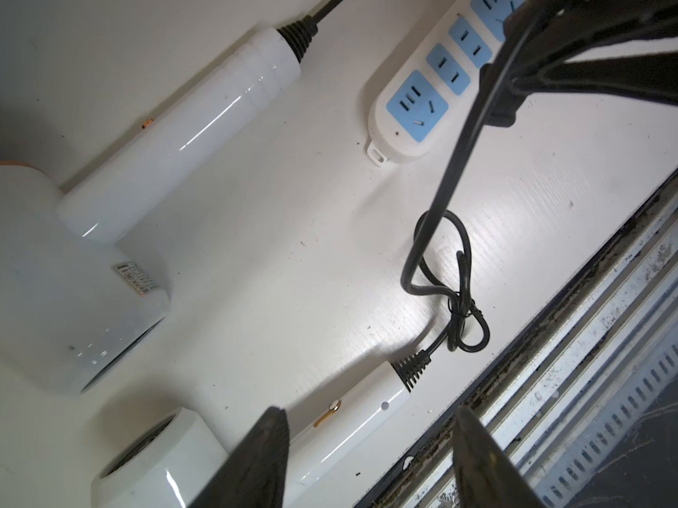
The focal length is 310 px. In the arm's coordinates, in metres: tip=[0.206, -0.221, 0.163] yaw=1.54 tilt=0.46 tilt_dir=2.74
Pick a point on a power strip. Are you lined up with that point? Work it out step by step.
Power strip: pixel (427, 98)
Spot straight below the gripper: (336, 310)
Error right in the image ≈ 0.061 m
Error up in the image ≈ 0.143 m
Image right, in the arm's axes = (cos(yaw), sin(yaw)) = (cos(1.54), sin(1.54)) = (0.031, 1.000)
Image up, in the arm's axes = (-sin(yaw), cos(yaw)) = (-1.000, 0.031)
Move = error right * image right + error up * image up = 0.061 * (0.031, 1.000) + 0.143 * (-1.000, 0.031) = (-0.141, 0.065) m
New position = tip + move = (0.206, -0.221) + (-0.141, 0.065) = (0.065, -0.156) m
Distance to move = sqrt((-0.141)^2 + 0.065^2) = 0.155 m
Lined up (within 0.02 m)? 0.155 >= 0.02, so no
